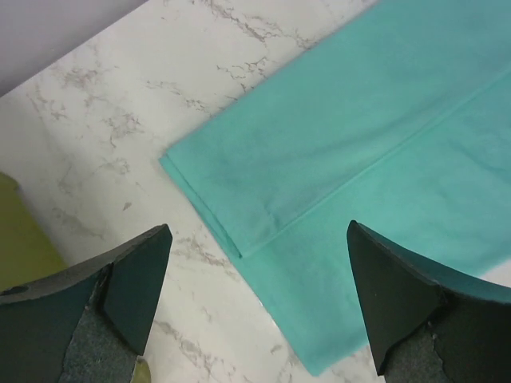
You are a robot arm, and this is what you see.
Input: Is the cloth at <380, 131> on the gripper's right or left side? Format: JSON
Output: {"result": "right"}
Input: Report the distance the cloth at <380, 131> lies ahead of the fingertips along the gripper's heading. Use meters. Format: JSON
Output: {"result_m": 0.181}
